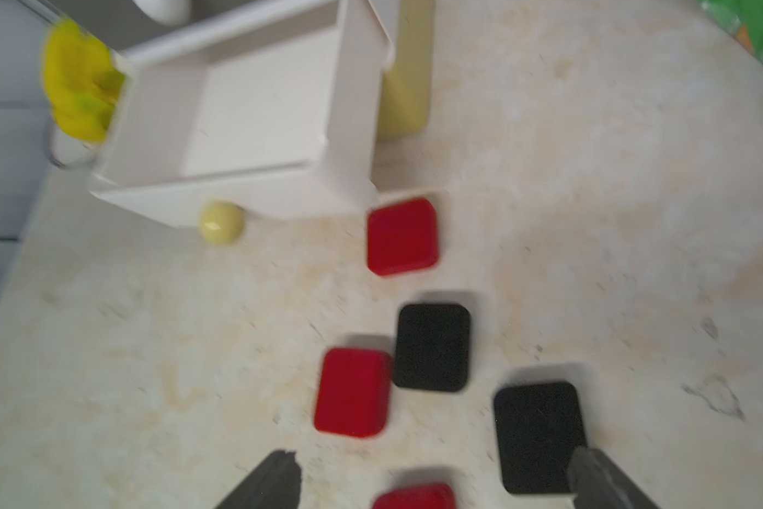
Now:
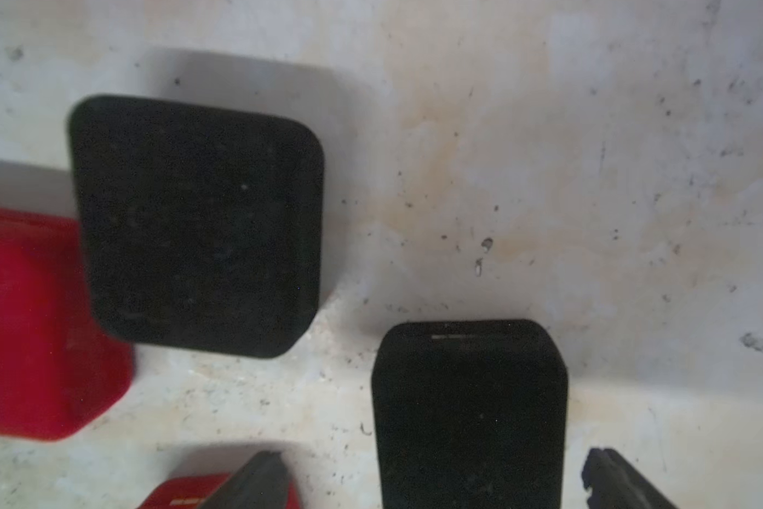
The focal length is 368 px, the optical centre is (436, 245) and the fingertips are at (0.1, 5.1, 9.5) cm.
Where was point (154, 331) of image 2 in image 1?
[411, 381]
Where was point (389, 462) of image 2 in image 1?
[502, 454]
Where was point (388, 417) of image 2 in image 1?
[500, 431]
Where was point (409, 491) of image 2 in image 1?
[512, 466]
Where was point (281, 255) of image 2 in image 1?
[459, 345]
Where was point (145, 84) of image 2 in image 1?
[413, 301]
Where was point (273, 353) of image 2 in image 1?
[454, 387]
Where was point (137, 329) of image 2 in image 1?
[405, 380]
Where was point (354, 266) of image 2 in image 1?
[482, 364]
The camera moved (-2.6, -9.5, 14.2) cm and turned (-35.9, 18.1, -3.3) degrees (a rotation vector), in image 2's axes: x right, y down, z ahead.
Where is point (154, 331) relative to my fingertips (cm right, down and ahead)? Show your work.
In image 1: (411, 381)
Lens distortion: small, but non-square pixels can throw off triangulation
Depth by eye ≈ 9.4 cm
Right of the camera = (x − centre x) × depth ÷ focal length = (154 − 436) × 9.4 ÷ 368 = -7.2 cm
Down from the camera = (y − centre y) × depth ÷ focal length = (331 − 245) × 9.4 ÷ 368 = 2.2 cm
From the fingertips = (right, down, depth) − fingertips = (-7.2, 2.2, 9.4) − (0.1, 5.1, 9.5) = (-7.3, -2.9, -0.1) cm
Would the fingertips close on that exact spot? no
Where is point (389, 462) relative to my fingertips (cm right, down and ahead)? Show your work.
In image 1: (502, 454)
Lens distortion: small
Without the rotation = (502, 454) rotated by (35.9, -18.1, 3.3) degrees = (376, 202)
Shift in y = 202 − 462 = -260 px
Pixels from centre = 202 − 245 = -43 px
Depth = (focal length × move down − pixels from centre × move ahead) ÷ shift = (368 × (-9.5) − (-43) × 14.2) ÷ (-260) = (-3496 − (-610.6)) ÷ (-260) = -2885.4 ÷ (-260) = 11.1 cm
Right of the camera ≈ -1.4 cm
Down from the camera ≈ 6.1 cm
From the fingertips = (right, down, depth) − fingertips = (-1.4, 6.1, 11.1) − (0.1, 5.1, 9.5) = (-1.5, 1.0, 1.6) cm
Would the fingertips close on that exact spot? maybe
